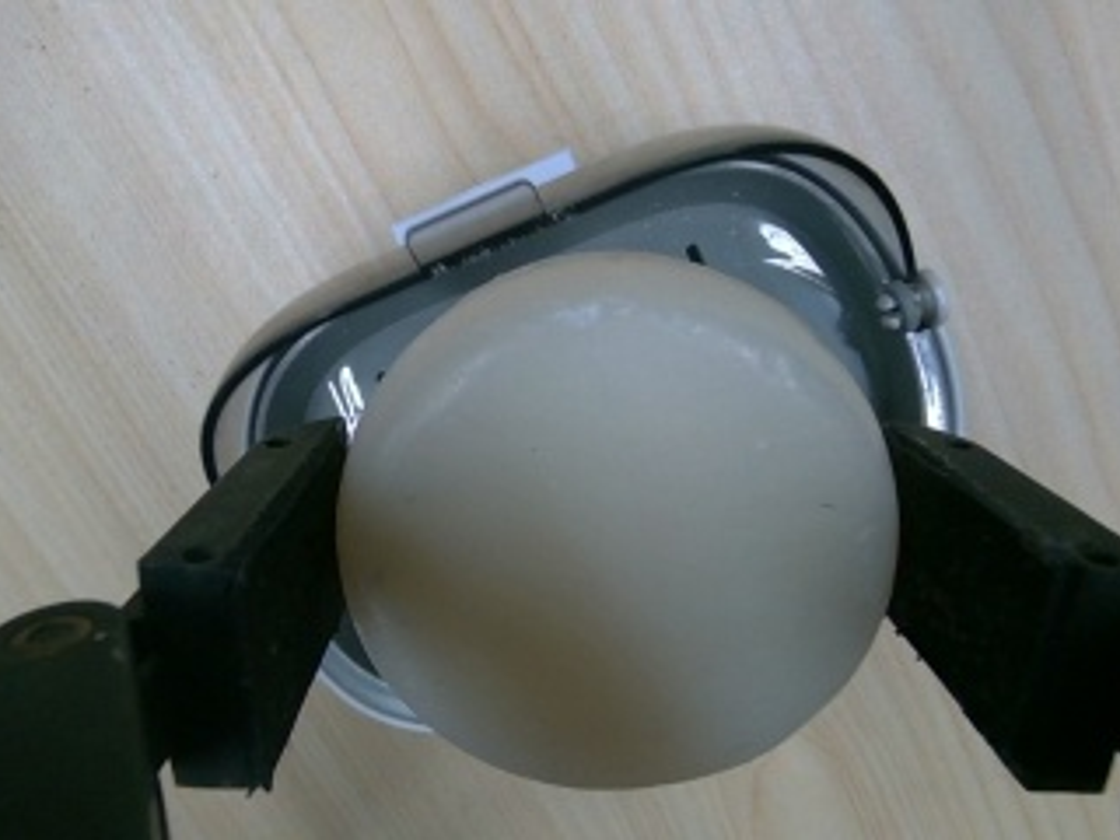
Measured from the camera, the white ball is 78 millimeters away.
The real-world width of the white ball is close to 60 millimeters.
